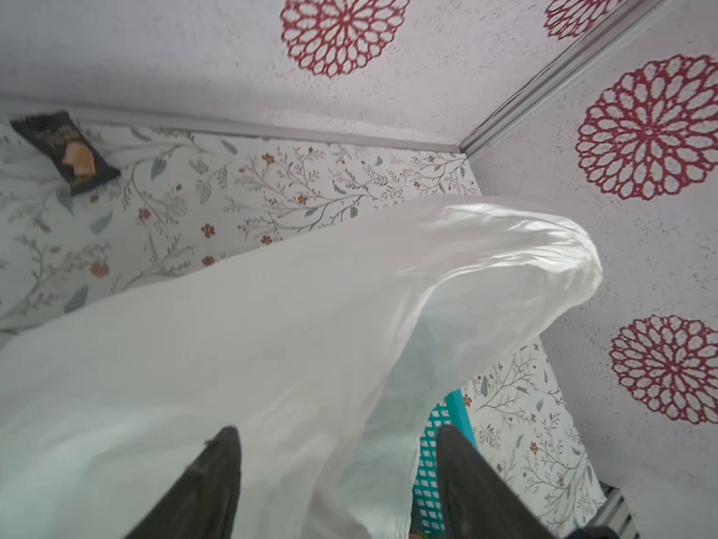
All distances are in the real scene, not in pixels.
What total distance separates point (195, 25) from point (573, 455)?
0.884m

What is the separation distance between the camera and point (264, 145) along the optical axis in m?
0.472

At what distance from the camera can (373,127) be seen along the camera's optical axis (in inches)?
24.88

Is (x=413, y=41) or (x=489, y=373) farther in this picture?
(x=489, y=373)

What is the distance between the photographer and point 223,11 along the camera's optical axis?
1.130ft

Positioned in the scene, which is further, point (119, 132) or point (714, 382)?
point (714, 382)

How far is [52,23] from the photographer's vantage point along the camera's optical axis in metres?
0.293

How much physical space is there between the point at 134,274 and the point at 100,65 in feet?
0.767

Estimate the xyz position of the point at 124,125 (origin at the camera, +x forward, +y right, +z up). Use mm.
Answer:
(371, -291, 167)

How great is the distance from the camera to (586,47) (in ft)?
1.955

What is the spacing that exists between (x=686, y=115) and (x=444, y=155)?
38.8cm

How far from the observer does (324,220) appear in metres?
0.486

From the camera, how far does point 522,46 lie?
56.6 centimetres

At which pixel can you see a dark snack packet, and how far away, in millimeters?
(64, 152), 303 millimeters

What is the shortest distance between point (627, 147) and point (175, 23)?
29.04 inches

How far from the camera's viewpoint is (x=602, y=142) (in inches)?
24.30

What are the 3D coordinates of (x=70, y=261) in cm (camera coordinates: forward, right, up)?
(30.3, -29.3, 0.8)

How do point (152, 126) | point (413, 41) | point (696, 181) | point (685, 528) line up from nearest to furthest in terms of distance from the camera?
point (152, 126), point (413, 41), point (696, 181), point (685, 528)
